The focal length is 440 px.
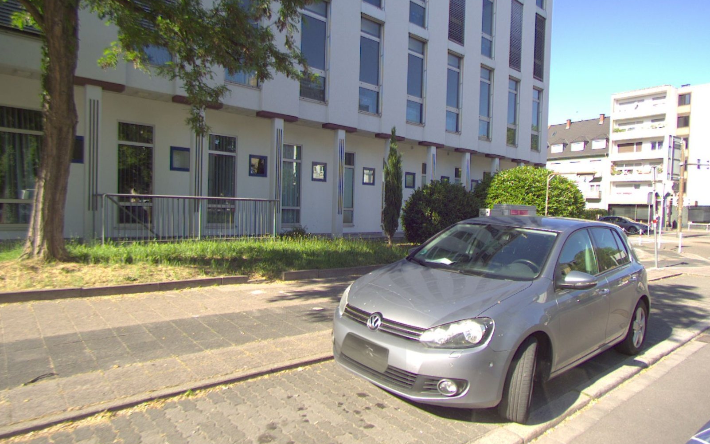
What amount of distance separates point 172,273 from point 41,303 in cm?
185

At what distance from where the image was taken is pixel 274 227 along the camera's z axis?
13.0 m

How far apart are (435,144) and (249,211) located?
8045 mm

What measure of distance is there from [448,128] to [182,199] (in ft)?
36.2

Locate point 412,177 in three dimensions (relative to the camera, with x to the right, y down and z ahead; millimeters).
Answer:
(2467, -1813, 18756)

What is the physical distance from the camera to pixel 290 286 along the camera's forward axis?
7.45 metres

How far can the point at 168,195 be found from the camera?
12.0 m

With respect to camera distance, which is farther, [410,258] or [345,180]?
[345,180]

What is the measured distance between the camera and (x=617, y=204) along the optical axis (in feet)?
204

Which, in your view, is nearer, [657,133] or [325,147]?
[325,147]

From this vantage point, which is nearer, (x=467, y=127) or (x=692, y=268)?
(x=692, y=268)

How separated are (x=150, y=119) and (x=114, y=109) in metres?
0.87

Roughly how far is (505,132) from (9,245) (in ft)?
63.1

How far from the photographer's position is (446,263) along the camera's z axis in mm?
4093

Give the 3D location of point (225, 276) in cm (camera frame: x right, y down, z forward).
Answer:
(-215, 87, 728)

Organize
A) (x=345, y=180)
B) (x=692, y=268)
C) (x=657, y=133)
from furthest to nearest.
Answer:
(x=657, y=133) → (x=345, y=180) → (x=692, y=268)

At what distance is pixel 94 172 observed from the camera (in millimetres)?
9818

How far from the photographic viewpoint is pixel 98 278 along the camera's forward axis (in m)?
6.38

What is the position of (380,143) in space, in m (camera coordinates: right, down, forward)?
(1.03, -2.98, 17.32)

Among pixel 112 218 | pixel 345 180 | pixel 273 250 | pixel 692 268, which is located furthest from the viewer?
pixel 345 180

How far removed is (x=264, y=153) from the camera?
1399 cm

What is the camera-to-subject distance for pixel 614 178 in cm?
6244

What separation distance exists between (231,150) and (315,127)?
10.6 feet
